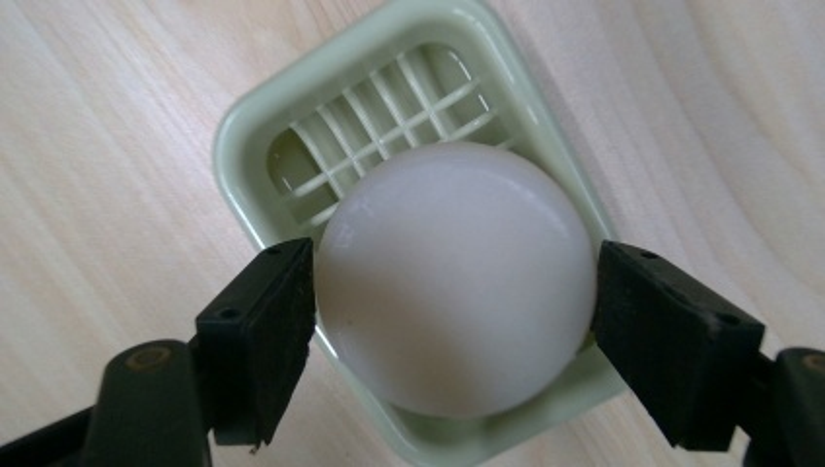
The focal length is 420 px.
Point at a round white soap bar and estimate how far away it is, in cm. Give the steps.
Position in the image: (456, 265)
Opposite edges: (359, 183), (553, 377)
Span in pixels = √((553 - 359)² + (377 - 183)²) = 274 px
Real span ≈ 5.1 cm
Depth = focal length · real span / span in pixels = 420 · 5.1 / 274 = 7.8 cm
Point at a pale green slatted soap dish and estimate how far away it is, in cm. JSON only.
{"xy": [417, 82], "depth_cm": 11.8}
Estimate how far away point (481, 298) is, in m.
0.076
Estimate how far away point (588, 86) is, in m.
0.134
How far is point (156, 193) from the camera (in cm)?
14.4
